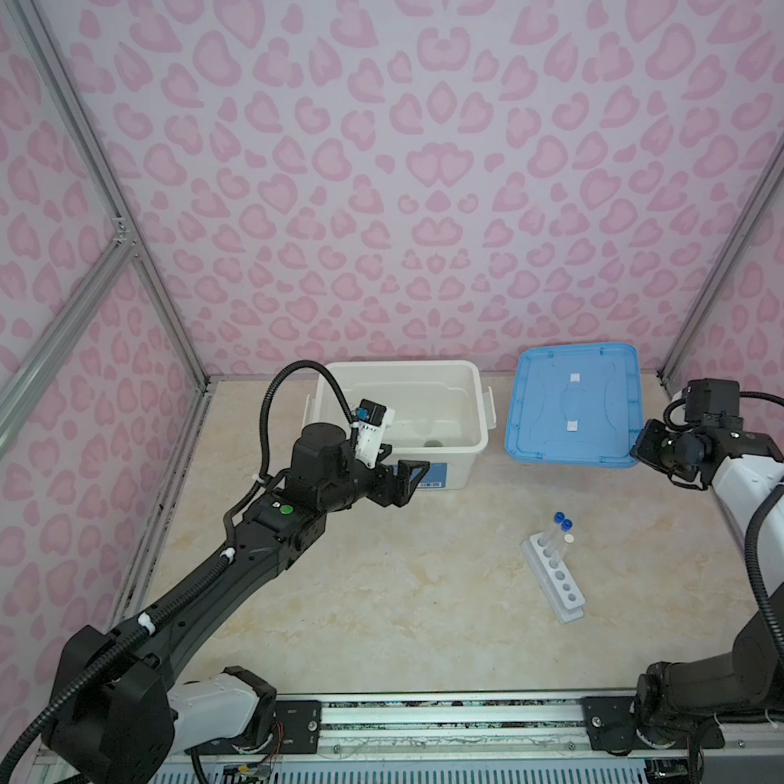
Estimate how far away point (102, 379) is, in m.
0.899
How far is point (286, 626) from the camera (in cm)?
84.9
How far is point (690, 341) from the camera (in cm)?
115.3
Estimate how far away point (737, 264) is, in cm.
99.6
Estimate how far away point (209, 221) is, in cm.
95.8
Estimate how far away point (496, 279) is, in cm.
106.3
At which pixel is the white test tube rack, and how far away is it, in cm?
(569, 603), 82.7 cm
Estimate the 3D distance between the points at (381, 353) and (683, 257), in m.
0.693
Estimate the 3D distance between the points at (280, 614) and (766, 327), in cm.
105.4
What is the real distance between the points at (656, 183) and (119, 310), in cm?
105.0
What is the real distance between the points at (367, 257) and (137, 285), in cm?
47.7
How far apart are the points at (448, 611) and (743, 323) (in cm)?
82.7
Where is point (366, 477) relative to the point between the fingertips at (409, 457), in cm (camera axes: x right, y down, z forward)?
-6.0, 2.1, -9.7
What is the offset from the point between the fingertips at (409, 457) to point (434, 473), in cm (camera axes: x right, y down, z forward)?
4.9, 4.4, 16.0
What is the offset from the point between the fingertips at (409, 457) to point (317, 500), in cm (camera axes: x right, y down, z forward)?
-11.4, 3.9, -17.8
